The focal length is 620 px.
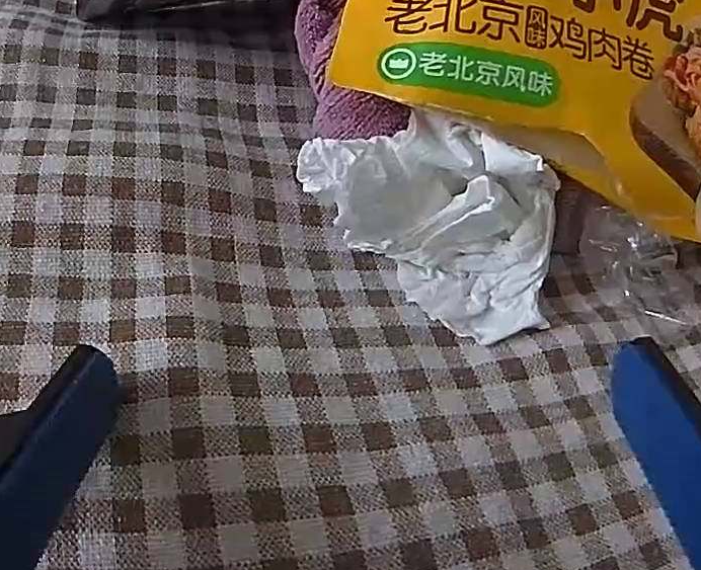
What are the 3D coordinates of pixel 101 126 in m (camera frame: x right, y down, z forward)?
(-0.072, -0.044, 0.165)

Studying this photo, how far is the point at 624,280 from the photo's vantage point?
0.168 metres

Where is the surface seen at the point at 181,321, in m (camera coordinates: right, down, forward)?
(-0.037, 0.009, 0.134)

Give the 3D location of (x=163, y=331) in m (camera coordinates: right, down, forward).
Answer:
(-0.040, 0.011, 0.131)

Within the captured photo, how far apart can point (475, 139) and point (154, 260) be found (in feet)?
0.274

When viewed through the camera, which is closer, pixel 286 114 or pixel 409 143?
pixel 409 143

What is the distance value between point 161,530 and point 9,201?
91 mm

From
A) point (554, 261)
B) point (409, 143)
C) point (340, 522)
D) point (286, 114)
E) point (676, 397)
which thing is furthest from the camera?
point (286, 114)

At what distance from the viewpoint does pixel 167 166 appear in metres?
0.158

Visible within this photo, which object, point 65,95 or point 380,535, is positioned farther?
point 65,95

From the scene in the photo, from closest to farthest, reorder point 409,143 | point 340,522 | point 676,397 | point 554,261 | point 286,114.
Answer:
point 676,397
point 340,522
point 409,143
point 554,261
point 286,114

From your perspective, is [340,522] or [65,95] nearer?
[340,522]

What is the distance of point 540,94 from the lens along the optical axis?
0.142 meters

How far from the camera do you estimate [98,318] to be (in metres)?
0.131

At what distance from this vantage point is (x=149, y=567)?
0.098 meters

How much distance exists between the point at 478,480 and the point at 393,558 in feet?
0.084

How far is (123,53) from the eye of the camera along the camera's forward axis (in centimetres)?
18.0

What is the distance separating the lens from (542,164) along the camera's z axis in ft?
0.470

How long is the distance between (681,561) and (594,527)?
0.023 metres

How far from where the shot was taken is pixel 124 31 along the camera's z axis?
0.186m

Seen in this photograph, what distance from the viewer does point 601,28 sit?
0.467 feet

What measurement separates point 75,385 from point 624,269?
0.144 m
